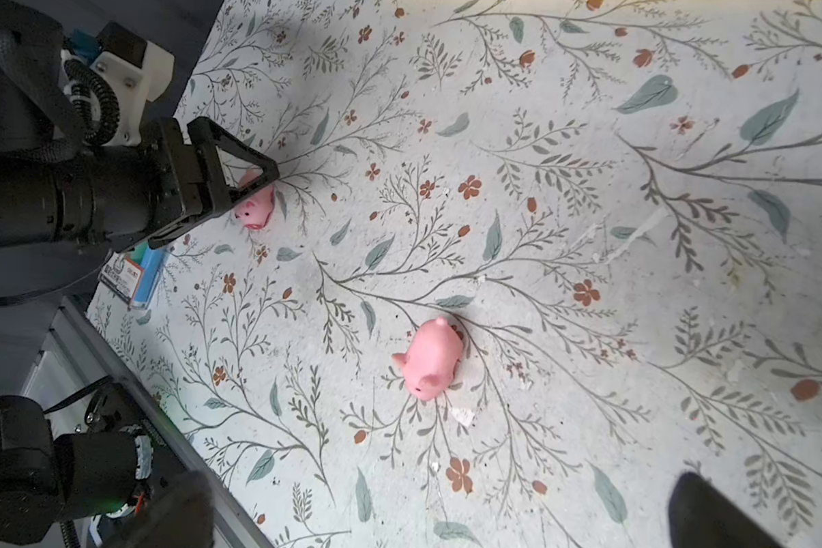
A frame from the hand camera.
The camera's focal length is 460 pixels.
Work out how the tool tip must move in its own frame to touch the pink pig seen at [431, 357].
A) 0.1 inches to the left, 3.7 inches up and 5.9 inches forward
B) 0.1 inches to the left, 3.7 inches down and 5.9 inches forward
B)

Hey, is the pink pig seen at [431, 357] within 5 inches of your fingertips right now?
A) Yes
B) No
B)

